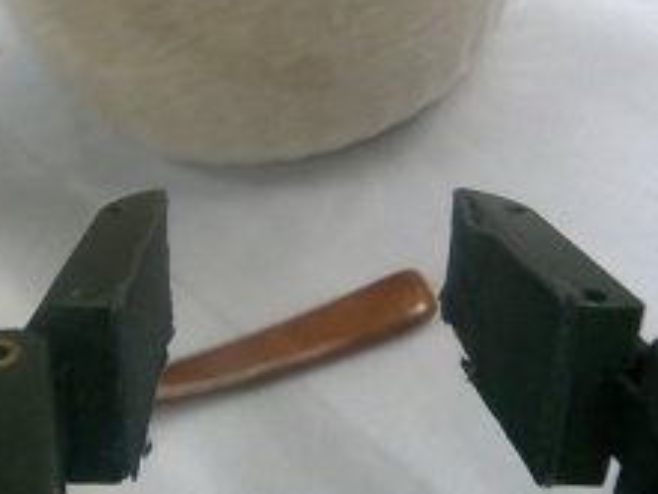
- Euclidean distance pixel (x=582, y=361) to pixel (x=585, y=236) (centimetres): 12.5
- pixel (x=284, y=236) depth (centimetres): 19.9
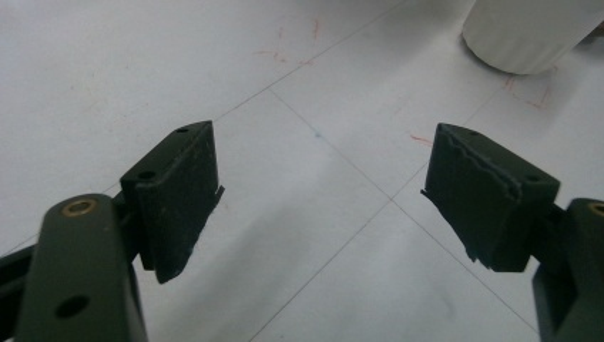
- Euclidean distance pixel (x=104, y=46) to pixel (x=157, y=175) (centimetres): 16.1
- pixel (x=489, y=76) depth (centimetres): 19.7
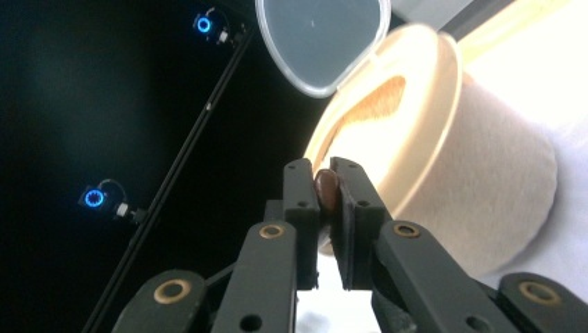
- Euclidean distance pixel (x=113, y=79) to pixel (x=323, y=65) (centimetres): 117.6
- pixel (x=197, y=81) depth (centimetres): 132.3
